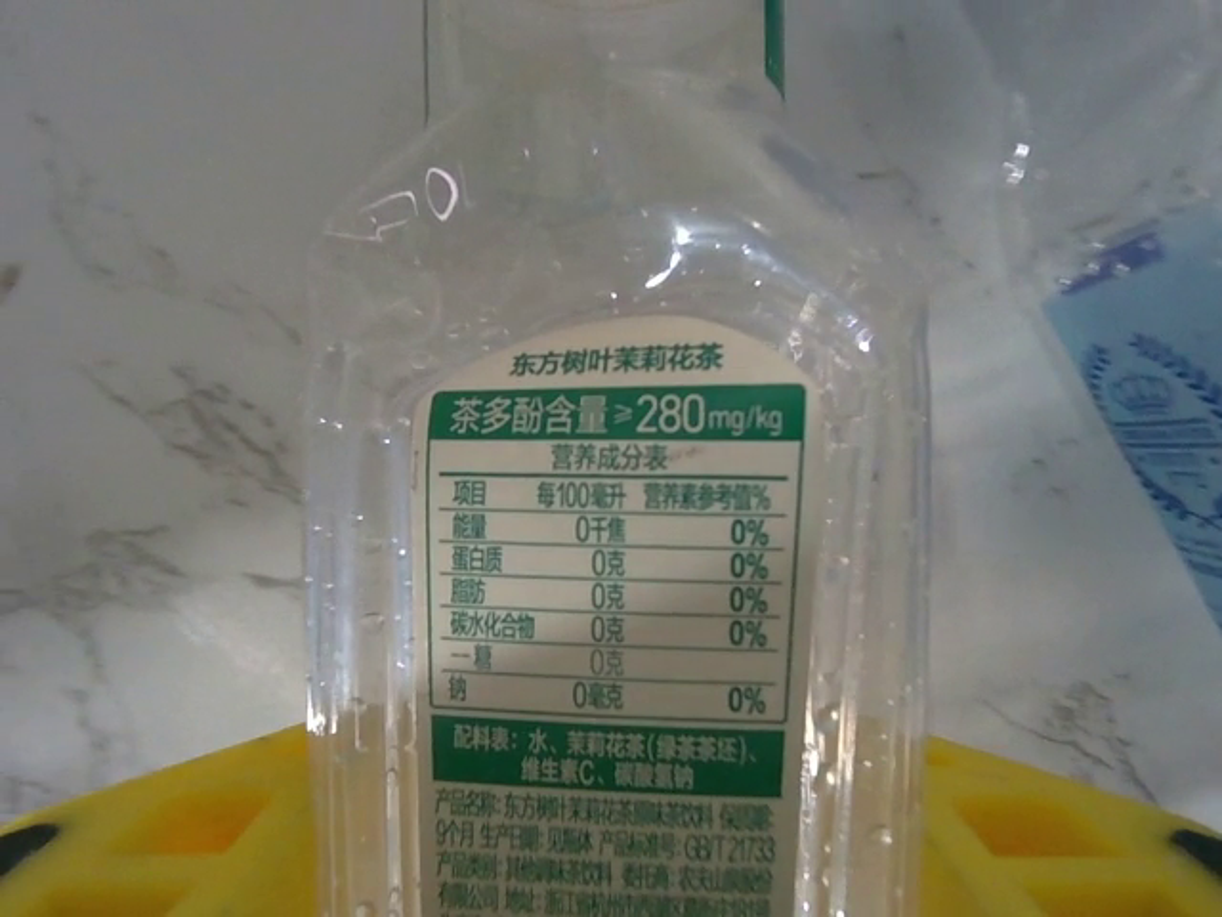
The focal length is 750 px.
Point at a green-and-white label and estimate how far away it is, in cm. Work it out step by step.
Location: (613, 577)
Edges: (417, 618), (808, 618)
Span in the image = 808 - 417 = 391 px
Physical span ≈ 3.1 cm
Depth = focal length · physical span / span in the image = 750 · 3.1 / 391 = 5.9 cm
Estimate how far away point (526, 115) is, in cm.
12.2
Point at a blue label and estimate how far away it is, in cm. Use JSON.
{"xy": [1138, 319], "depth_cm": 9.1}
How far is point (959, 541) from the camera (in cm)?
11.9
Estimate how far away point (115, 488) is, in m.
0.12
